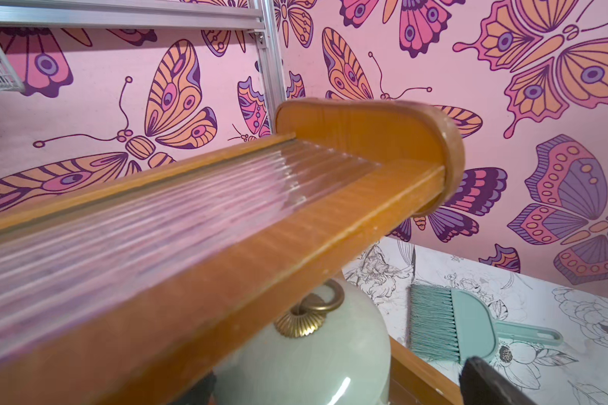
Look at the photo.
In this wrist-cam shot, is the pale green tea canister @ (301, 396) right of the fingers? no
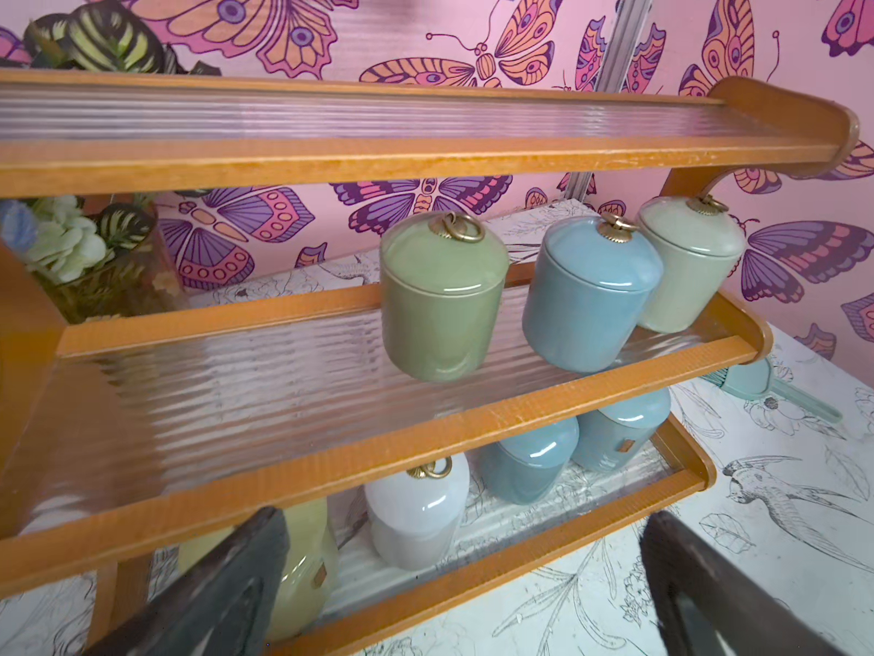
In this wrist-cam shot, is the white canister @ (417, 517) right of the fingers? no
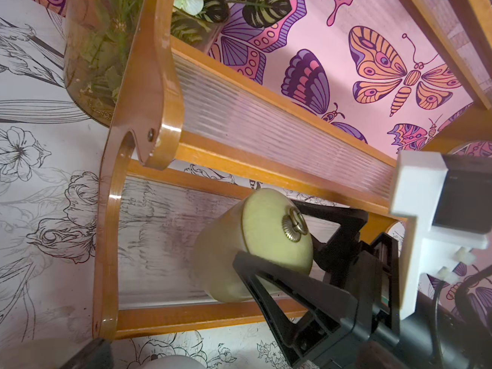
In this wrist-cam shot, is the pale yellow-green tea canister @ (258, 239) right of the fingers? yes
